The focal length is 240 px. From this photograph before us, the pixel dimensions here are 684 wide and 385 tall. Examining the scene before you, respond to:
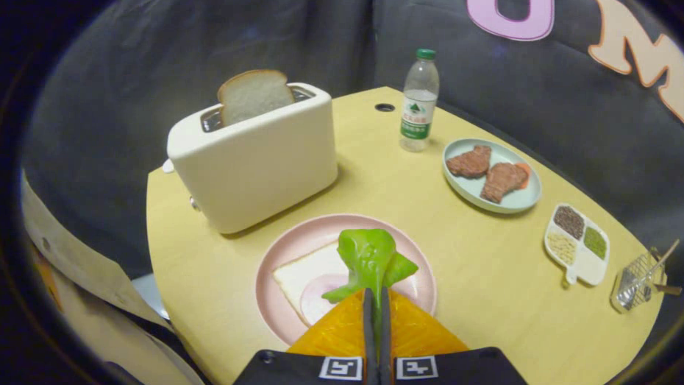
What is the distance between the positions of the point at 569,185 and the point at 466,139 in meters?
0.296

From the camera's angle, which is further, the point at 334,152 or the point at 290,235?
the point at 334,152

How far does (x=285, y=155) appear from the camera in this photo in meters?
0.297

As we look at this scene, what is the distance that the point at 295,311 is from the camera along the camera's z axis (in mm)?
225

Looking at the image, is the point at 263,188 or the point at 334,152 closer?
the point at 263,188

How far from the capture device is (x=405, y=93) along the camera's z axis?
0.386 meters

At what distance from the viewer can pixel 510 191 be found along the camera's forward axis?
362 millimetres

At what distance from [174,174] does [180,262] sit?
262 millimetres

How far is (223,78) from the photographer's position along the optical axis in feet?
1.978

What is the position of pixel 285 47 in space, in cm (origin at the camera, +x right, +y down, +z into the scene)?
(-20.4, -53.0, 63.0)

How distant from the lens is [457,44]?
521 millimetres

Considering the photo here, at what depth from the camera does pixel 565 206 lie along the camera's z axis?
30.7 cm

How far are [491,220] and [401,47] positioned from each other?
71.2cm

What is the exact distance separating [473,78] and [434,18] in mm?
267

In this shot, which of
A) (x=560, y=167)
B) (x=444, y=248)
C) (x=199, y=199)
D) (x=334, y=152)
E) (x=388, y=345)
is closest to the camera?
(x=388, y=345)

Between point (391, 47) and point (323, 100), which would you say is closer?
point (323, 100)

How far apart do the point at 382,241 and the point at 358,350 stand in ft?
0.317

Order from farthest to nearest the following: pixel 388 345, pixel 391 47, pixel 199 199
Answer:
pixel 391 47 → pixel 199 199 → pixel 388 345

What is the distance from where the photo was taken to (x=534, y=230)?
0.994 ft

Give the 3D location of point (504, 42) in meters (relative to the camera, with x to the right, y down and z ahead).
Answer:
(0.402, -0.470, 0.405)

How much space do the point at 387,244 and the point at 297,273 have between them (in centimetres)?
14.2

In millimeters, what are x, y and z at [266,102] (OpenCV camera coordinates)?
(-97, -125, 270)

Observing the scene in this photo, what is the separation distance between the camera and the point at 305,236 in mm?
309
